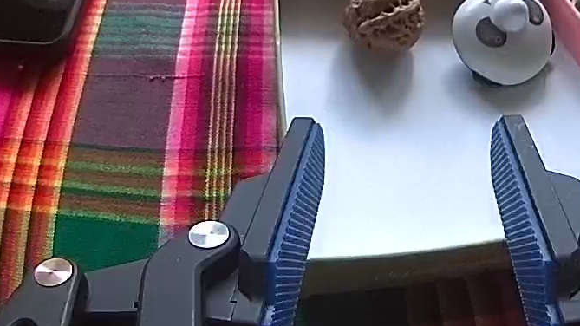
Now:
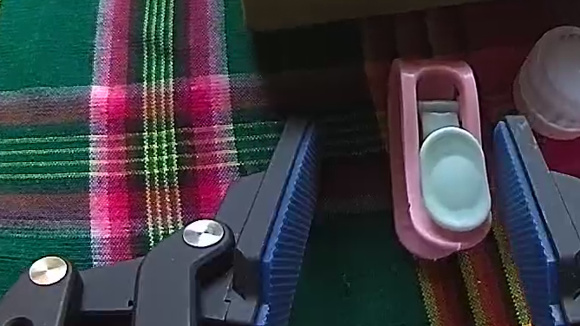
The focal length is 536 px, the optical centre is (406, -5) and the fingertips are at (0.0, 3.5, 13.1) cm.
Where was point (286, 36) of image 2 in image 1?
[334, 299]
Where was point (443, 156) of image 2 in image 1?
out of view
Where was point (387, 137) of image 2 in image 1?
out of view
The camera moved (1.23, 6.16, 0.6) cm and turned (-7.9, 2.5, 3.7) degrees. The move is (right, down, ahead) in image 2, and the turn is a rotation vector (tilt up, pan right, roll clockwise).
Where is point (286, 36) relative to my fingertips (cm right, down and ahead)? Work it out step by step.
In image 1: (334, 299)
Lens distortion: too large to triangulate
Depth ≈ 14.7 cm
Right of the camera = (x − centre x) × depth ÷ focal length = (286 − 406) × 14.7 ÷ 536 = -3.3 cm
Down from the camera = (y − centre y) × depth ÷ focal length = (36 − (-5)) × 14.7 ÷ 536 = 1.1 cm
From the fingertips = (right, down, depth) − fingertips = (-3.3, 1.1, 14.7) − (0.0, 3.5, 13.1) = (-3.3, -2.4, 1.6) cm
Between the fingers? no
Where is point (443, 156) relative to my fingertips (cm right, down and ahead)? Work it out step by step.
In image 1: out of view, so can't triangulate
Depth ≈ 11.1 cm
Right of the camera = (x − centre x) × depth ÷ focal length = (443 − 406) × 11.1 ÷ 536 = 0.8 cm
Down from the camera = (y − centre y) × depth ÷ focal length = (156 − (-5)) × 11.1 ÷ 536 = 3.3 cm
From the fingertips = (right, down, depth) − fingertips = (0.8, 3.3, 11.1) − (0.0, 3.5, 13.1) = (0.8, -0.2, -2.0) cm
Between the fingers? yes
